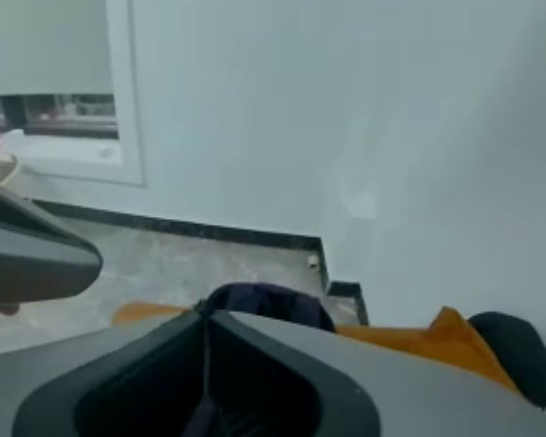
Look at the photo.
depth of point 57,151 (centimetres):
124.9
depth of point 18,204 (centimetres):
13.0
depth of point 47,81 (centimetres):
110.5
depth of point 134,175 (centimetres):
126.0
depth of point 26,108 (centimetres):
133.8
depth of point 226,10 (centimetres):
87.4
